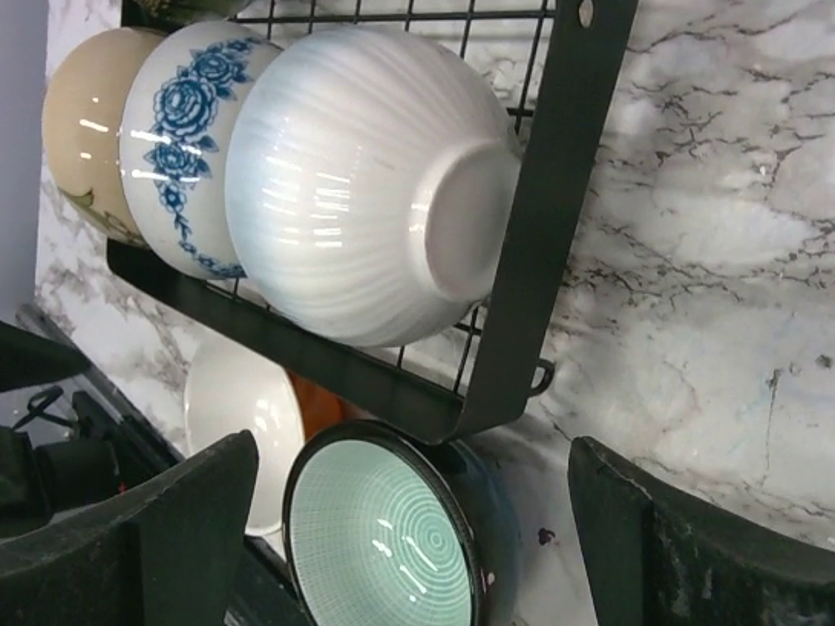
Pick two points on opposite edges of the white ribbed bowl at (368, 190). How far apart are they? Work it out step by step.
Actual size ≈ 10.4 cm
Edge pixels: (332, 339), (403, 33)
Size in the image = √((403 - 332)² + (339 - 33)²) = 314 px
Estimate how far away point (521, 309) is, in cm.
21.9
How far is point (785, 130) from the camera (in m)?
0.203
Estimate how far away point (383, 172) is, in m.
0.179
